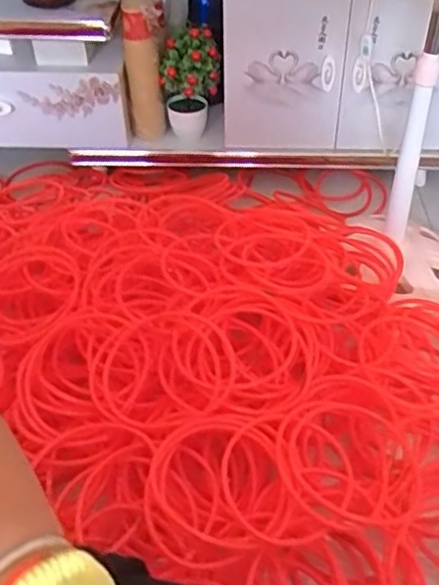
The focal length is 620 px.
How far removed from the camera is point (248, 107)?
128.2cm

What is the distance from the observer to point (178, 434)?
82.6cm

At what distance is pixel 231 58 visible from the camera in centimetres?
120.9

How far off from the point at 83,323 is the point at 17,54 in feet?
2.31

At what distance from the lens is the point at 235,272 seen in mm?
1014

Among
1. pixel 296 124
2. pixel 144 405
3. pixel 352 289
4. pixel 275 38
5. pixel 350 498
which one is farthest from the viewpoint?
pixel 296 124

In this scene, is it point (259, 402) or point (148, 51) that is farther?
point (148, 51)

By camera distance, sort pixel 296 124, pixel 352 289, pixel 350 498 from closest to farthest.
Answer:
pixel 350 498 → pixel 352 289 → pixel 296 124

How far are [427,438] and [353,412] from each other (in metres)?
0.15

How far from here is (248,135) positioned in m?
1.32

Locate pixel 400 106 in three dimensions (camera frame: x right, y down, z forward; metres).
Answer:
(0.372, -0.381, 1.216)

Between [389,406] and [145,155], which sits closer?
[389,406]

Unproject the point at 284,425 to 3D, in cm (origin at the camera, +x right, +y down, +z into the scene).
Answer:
(8.8, 17.6, 85.6)

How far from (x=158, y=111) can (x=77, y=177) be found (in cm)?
27.8

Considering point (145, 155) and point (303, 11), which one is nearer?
point (303, 11)

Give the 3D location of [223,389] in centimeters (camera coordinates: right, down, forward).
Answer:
(0.7, 13.2, 88.8)

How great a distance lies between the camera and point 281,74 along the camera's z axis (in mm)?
1211

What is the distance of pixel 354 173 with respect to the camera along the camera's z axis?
1403 millimetres

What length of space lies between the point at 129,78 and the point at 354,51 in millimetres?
485

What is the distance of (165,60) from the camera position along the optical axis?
1.27 meters

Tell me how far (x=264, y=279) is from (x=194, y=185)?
46.6cm

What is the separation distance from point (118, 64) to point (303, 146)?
42.8cm

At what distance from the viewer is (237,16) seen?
115.0cm
